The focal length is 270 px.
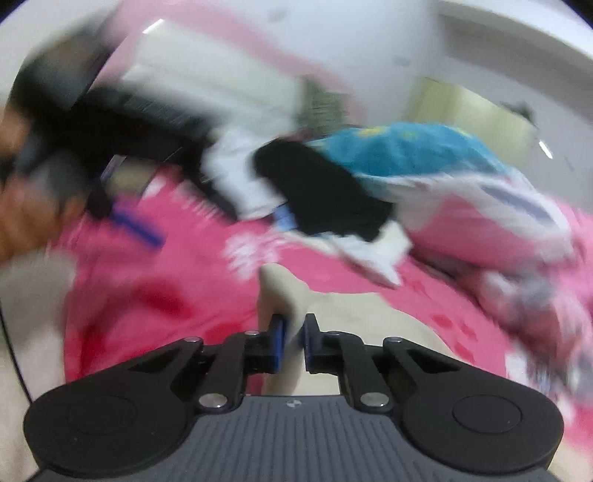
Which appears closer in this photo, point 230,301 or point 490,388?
point 490,388

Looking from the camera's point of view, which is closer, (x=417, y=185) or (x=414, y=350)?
(x=414, y=350)

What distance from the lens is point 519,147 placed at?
58.06 inches

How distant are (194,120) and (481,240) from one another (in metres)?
0.653

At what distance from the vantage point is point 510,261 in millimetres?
519

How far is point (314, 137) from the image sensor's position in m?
1.145

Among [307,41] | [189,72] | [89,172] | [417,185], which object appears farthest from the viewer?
[307,41]

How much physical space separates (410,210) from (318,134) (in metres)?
0.672

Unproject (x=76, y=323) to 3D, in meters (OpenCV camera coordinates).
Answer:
(-0.166, 0.053, 0.156)

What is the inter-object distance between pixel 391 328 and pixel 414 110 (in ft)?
7.590

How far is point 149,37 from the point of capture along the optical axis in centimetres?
63.3

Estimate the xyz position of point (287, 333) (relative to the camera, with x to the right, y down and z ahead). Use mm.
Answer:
(-3, 32, 110)

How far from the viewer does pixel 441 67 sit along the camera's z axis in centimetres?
195.8

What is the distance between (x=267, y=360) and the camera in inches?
3.49

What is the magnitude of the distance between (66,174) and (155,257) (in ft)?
0.470

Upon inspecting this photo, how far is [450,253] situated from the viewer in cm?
61.7

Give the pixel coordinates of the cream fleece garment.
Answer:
(356, 315)

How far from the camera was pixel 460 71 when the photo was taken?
1893 millimetres
